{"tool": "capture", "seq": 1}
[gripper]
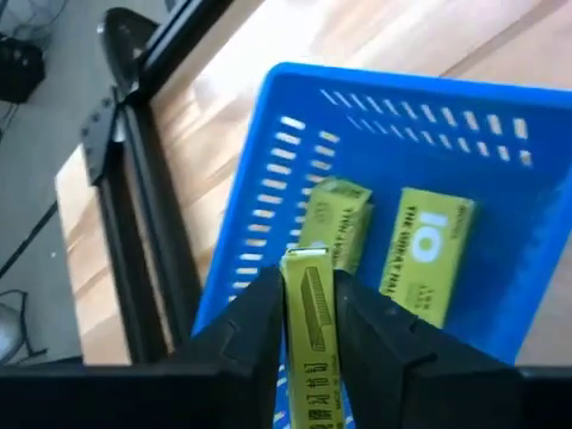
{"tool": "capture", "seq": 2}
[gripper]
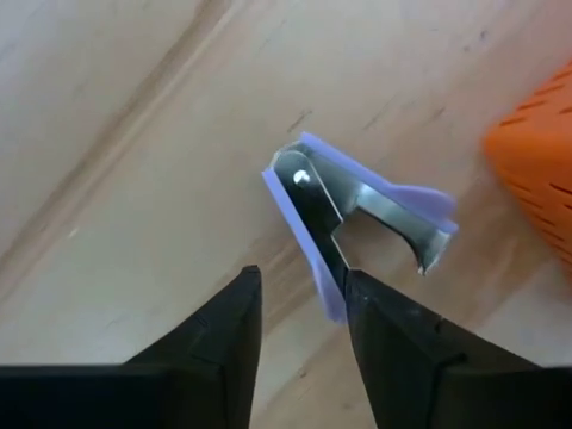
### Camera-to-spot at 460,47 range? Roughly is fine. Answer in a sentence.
The spot at 460,47 has a depth from the camera of 13cm.

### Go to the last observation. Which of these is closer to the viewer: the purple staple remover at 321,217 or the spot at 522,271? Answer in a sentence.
Looking at the purple staple remover at 321,217 and the spot at 522,271, the camera sits closer to the purple staple remover at 321,217.

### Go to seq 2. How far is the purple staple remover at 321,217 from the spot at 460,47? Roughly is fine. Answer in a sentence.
The segment joining the purple staple remover at 321,217 and the spot at 460,47 has a length of 8cm.

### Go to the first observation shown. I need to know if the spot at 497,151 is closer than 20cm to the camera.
yep

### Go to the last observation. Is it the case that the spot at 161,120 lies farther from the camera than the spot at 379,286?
yep

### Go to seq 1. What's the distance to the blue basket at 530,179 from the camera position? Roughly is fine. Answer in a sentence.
Along the camera's viewing axis, the blue basket at 530,179 is 14cm out.

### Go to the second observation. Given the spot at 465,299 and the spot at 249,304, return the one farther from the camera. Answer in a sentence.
Comparing the spot at 249,304 and the spot at 465,299, the more distant object is the spot at 465,299.

